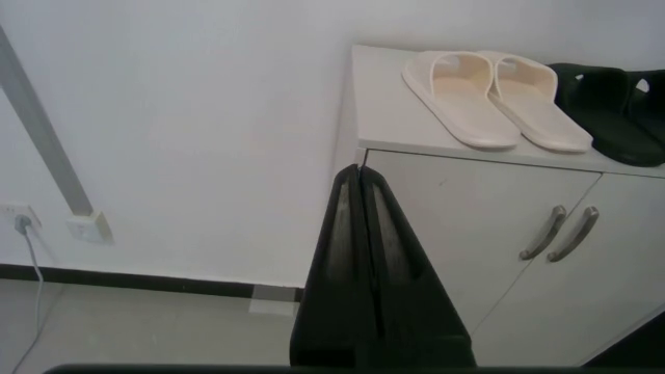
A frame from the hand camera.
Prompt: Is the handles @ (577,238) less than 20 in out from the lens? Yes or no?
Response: yes

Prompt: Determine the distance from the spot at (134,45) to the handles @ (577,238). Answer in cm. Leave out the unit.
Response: 67.5

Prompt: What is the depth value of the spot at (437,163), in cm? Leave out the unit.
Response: 32.9

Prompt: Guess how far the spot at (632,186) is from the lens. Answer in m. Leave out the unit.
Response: 0.356

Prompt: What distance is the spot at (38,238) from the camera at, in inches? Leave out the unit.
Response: 31.8

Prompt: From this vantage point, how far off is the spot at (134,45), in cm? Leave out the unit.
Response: 53.0

